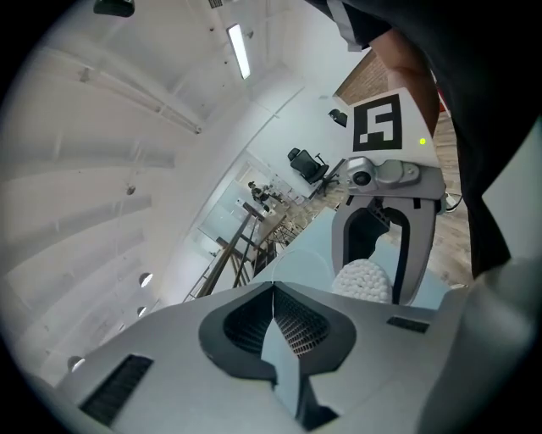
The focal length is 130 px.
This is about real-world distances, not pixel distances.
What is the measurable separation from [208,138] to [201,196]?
1.544 meters

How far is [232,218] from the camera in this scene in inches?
198.81

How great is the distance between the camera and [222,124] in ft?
8.908

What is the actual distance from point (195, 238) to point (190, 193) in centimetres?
225.2

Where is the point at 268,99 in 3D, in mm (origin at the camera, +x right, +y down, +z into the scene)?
(-38, -3028, 2582)

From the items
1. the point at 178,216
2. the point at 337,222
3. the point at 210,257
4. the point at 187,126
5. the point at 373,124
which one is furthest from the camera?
the point at 210,257

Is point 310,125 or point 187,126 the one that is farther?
point 310,125

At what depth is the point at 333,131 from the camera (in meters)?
2.848

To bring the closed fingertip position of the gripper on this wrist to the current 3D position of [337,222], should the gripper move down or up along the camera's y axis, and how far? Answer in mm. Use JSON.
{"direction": "up", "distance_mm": 48}

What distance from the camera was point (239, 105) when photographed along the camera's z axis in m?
2.595

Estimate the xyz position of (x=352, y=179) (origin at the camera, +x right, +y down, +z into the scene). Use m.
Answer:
(0.082, -0.038, 0.111)

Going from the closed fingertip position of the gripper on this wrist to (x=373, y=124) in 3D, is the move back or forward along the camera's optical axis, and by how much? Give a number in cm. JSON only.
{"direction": "back", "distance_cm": 2.7}

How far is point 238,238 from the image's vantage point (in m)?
1.666

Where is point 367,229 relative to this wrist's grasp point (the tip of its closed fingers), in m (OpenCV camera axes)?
(0.106, -0.040, 0.018)

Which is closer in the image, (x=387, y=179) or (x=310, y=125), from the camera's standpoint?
(x=387, y=179)

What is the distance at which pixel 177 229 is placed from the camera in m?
3.444

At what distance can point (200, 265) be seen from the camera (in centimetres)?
394.5

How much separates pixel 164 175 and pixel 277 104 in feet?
11.889

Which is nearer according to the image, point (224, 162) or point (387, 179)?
point (387, 179)

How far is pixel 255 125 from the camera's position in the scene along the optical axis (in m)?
2.779

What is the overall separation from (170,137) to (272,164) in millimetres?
2589

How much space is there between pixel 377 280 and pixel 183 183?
13.237 feet

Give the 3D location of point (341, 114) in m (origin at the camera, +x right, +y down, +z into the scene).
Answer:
(1.335, -1.928, 1.823)

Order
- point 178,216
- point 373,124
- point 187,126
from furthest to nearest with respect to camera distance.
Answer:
point 178,216 → point 187,126 → point 373,124

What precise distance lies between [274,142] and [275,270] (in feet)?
10.369

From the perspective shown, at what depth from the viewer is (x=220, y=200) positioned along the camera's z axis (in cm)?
481.6

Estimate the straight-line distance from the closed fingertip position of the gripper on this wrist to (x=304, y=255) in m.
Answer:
0.571
